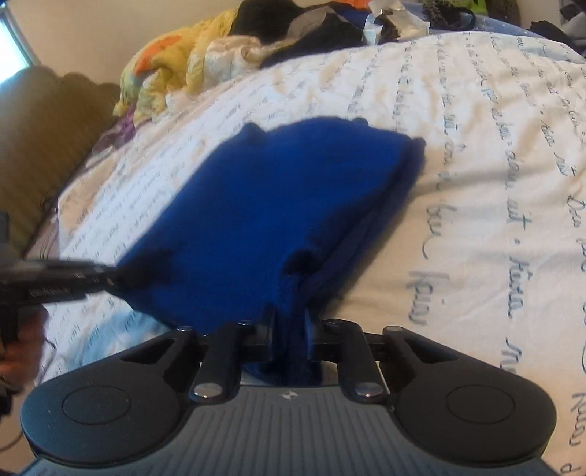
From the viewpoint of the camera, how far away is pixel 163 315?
0.20 m

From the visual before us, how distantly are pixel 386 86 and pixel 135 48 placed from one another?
2.28 m

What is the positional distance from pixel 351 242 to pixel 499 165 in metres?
0.17

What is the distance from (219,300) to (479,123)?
0.32m

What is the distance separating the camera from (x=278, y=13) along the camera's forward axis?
2.385 ft

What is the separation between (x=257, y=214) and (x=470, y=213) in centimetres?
17.8

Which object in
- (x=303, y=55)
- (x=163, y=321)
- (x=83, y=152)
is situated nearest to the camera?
(x=163, y=321)

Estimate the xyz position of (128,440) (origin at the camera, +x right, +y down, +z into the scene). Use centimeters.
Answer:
(-3.1, 3.7, 3.5)

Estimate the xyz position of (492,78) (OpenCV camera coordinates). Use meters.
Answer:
(0.308, -0.256, 0.270)

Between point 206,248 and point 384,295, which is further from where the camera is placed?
point 206,248

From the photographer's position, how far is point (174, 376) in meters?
0.07

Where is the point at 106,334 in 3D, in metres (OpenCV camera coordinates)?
(-0.225, 0.108, 0.266)

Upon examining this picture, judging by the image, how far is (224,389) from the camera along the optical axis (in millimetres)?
56

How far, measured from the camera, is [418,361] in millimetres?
65

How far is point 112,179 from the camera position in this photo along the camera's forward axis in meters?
0.57

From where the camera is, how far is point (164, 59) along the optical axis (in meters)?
0.72

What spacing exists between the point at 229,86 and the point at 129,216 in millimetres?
458

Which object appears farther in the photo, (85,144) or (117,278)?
(85,144)

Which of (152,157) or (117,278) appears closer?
(117,278)

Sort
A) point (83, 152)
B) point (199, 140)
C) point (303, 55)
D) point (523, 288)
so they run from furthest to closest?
point (83, 152) → point (303, 55) → point (199, 140) → point (523, 288)

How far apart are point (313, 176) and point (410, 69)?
13.14 inches

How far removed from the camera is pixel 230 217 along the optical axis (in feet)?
0.80

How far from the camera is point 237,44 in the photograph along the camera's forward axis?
691mm
